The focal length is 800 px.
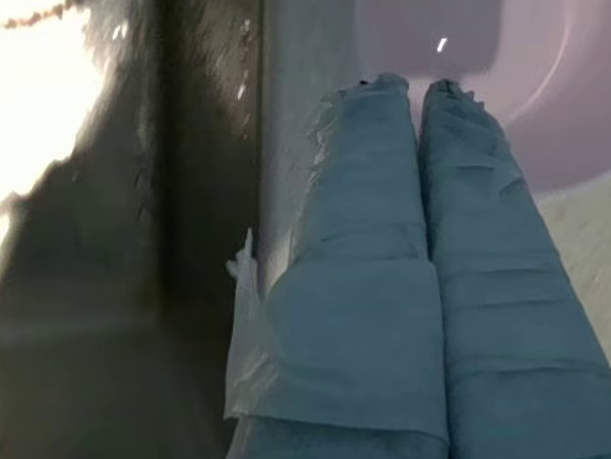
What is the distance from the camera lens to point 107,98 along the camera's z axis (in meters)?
0.452

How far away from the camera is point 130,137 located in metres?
0.463

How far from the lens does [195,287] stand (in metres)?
0.418

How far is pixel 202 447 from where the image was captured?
0.398 metres

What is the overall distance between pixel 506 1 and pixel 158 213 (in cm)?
26.9

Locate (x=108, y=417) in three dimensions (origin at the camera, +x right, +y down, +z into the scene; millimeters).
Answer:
(-100, 94, 421)

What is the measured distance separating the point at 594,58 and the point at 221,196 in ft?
0.512

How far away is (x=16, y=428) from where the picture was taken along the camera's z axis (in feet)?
1.357

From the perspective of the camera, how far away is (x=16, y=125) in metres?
0.446

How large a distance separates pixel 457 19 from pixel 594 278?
122 millimetres

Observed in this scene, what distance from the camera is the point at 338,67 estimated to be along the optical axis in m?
0.260

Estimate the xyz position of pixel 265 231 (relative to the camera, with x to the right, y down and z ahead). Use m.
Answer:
(-0.014, 0.000, 0.277)

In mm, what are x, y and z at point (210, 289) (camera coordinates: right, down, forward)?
(-44, 27, 381)

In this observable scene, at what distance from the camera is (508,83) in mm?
275

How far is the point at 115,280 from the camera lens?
19.13 inches

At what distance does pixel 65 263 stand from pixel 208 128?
17.0 cm
